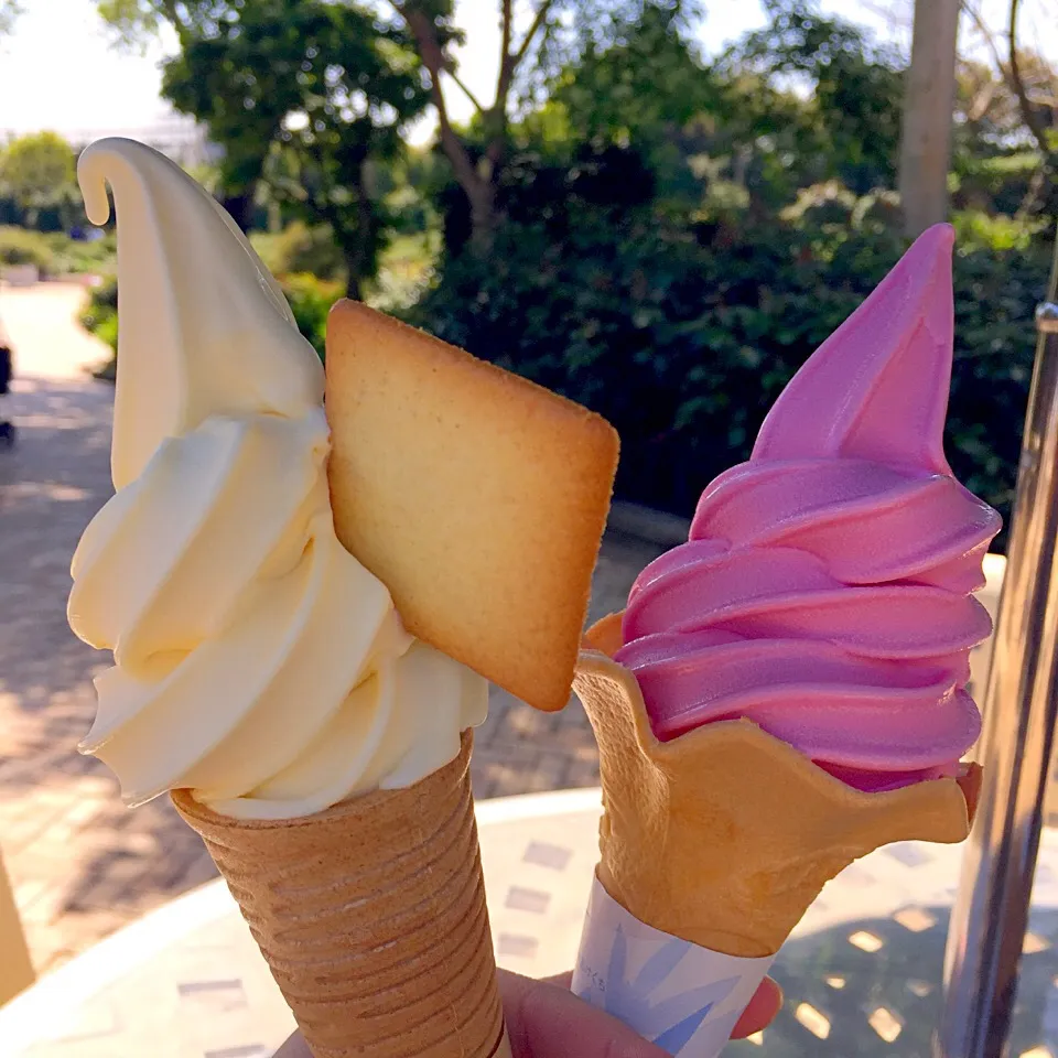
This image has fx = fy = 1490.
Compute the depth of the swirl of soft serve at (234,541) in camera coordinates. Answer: I'd say 23.8cm.
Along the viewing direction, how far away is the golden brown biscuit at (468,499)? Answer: The depth is 23.2cm.
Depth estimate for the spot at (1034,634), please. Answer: It's roughly 27.3cm from the lens.
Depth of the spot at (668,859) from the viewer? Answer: About 27.9cm.
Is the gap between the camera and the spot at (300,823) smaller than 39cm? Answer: yes
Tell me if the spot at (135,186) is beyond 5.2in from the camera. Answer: yes
